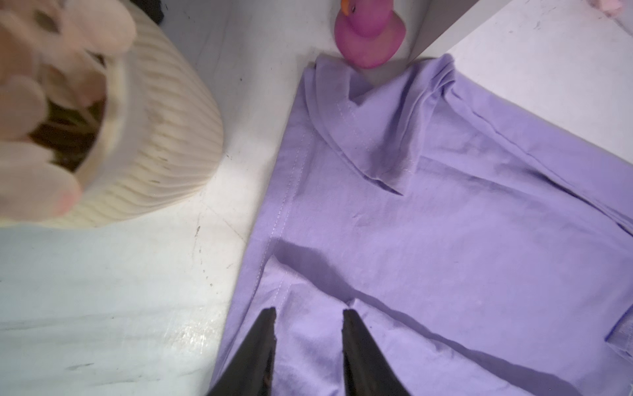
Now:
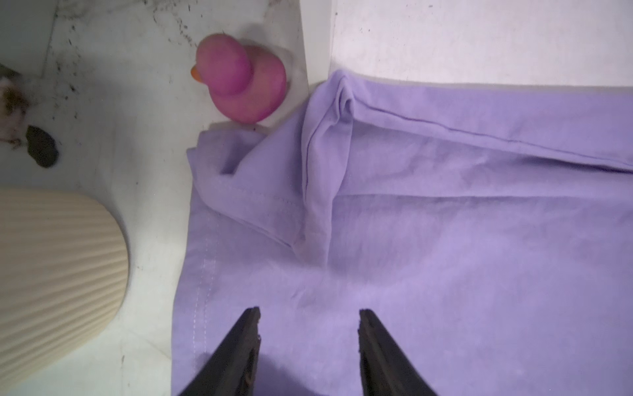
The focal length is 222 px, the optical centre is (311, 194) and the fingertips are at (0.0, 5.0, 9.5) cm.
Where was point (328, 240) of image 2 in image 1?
[409, 181]
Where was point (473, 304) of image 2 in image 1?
[468, 254]
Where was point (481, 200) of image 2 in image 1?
[496, 187]
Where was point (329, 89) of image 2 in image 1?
[436, 67]
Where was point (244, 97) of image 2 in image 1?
[369, 43]
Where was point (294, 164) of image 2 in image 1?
[393, 117]
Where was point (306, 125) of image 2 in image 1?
[414, 89]
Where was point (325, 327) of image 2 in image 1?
[371, 244]
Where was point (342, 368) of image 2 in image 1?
[374, 275]
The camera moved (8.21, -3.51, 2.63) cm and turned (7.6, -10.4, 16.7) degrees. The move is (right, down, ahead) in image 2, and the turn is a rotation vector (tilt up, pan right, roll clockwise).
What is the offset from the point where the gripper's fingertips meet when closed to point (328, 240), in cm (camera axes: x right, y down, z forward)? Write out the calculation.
In image 1: (409, 181)
Lens distortion: small
Without the rotation = (409, 181) rotated by (-7.6, 10.4, -16.7) degrees = (456, 174)
Parallax in x = 456 − 328 = 128 px
Pixels from centre = 456 − 311 = 145 px
Depth = (focal length × move right − pixels from centre × move ahead) / parallax = (222 × 8.21 − 145 × 2.63) / 128 = (1822.62 − 381.35) / 128 = 1441.27 / 128 = 11.3 cm
Right of the camera = (x − centre x) × depth / focal length = (328 − 311) × 11.3 / 222 = 0.9 cm
Down from the camera = (y − centre y) × depth / focal length = (240 − 194) × 11.3 / 222 = 2.3 cm
From the fingertips = (right, down, depth) − fingertips = (0.9, 2.3, 11.3) − (0.0, 5.0, 9.5) = (0.9, -2.7, 1.8) cm
Between the fingers? no
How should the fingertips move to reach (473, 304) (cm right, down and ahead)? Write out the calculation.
In image 1: (468, 254)
Lens distortion: small
Without the rotation = (468, 254) rotated by (-7.6, 10.4, -16.7) degrees = (564, 235)
Parallax in x = 564 − 473 = 91 px
Pixels from centre = 564 − 311 = 253 px
Depth = (focal length × move right − pixels from centre × move ahead) / parallax = (222 × 8.21 − 253 × 2.63) / 91 = (1822.62 − 665.39) / 91 = 1157.23 / 91 = 12.7 cm
Right of the camera ≈ 9.3 cm
Down from the camera ≈ 5.9 cm
From the fingertips = (right, down, depth) − fingertips = (9.3, 5.9, 12.7) − (0.0, 5.0, 9.5) = (9.3, 0.9, 3.2) cm
Between the fingers? no
